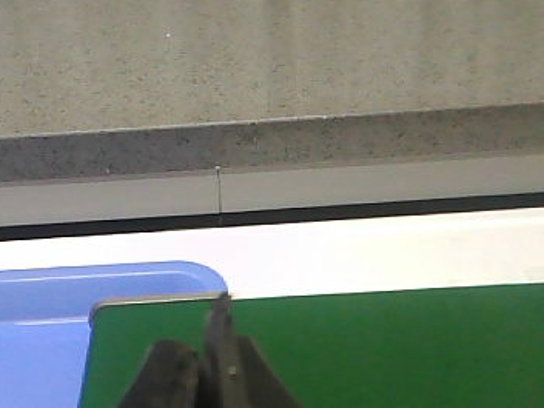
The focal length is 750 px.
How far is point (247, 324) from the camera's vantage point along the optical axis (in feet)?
1.36

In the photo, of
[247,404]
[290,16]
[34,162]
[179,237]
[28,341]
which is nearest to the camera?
[247,404]

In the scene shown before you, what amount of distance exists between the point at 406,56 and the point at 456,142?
10.6cm

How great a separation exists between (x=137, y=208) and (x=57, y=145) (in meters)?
0.09

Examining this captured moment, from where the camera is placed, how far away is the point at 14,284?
19.92 inches

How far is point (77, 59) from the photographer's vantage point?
675mm

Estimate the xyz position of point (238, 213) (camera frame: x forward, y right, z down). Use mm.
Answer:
(620, -28, 8)

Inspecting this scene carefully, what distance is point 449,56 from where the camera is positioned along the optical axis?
2.136 feet

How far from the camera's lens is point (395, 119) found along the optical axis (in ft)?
1.88

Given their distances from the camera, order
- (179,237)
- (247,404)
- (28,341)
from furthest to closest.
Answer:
1. (179,237)
2. (28,341)
3. (247,404)

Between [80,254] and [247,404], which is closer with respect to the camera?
[247,404]

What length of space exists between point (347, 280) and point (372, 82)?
0.543ft

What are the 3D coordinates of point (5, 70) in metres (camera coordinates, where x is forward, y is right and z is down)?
(0.655, -0.236, -0.119)

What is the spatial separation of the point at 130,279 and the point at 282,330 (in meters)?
0.14

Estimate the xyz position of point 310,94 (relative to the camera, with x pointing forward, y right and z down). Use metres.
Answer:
(0.602, 0.030, -0.086)

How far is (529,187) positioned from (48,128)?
0.38 meters

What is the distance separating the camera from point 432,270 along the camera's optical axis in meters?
0.57

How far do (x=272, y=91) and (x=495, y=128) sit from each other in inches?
6.70

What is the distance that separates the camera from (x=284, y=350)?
39.9cm

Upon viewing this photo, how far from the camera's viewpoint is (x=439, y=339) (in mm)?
407

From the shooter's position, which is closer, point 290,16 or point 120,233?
point 120,233

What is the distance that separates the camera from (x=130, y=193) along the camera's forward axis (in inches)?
23.45

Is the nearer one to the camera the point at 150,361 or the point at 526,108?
the point at 150,361
